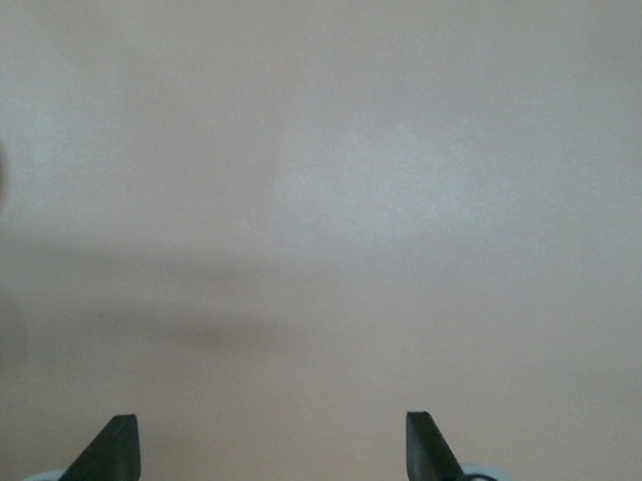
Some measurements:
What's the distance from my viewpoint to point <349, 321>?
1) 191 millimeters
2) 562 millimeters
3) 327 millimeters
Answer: 2)
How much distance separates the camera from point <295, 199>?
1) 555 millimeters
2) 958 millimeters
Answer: 1)
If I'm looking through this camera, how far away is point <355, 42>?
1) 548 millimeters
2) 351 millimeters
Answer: 1)
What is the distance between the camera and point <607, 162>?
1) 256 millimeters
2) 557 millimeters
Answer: 2)
